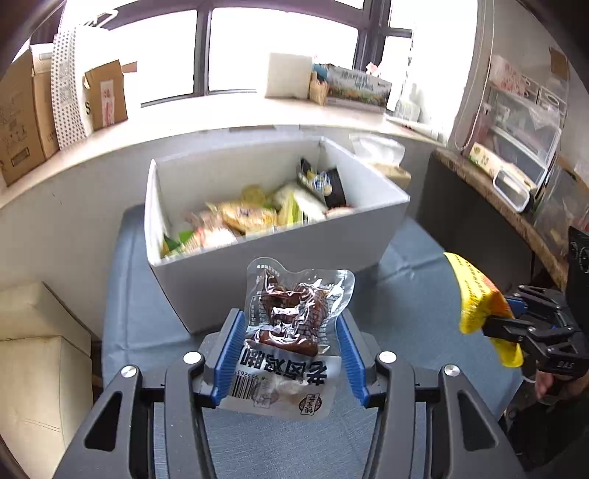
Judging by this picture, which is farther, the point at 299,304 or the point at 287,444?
the point at 287,444

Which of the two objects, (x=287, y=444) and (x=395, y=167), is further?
(x=395, y=167)

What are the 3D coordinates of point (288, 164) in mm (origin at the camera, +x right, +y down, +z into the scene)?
(-5, -160, 379)

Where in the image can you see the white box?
(280, 258)

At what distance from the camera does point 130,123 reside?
0.41m

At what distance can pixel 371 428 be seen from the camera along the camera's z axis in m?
0.18

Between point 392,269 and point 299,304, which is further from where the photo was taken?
point 392,269

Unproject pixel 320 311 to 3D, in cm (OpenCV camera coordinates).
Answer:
(1.7, 3.2, 12.6)

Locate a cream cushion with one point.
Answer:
(41, 354)

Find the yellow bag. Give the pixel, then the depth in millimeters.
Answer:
(479,299), 146 millimeters

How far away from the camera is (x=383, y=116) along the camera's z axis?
0.69 meters

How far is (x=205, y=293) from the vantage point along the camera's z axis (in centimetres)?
20.2

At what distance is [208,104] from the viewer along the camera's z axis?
20.41 inches

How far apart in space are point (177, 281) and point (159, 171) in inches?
8.09

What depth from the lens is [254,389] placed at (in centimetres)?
10.0

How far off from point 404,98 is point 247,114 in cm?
62.4

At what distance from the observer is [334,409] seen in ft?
0.63

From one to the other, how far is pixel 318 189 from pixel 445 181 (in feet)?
2.36

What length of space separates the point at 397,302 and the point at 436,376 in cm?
24.9

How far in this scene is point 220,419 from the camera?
17.4 cm
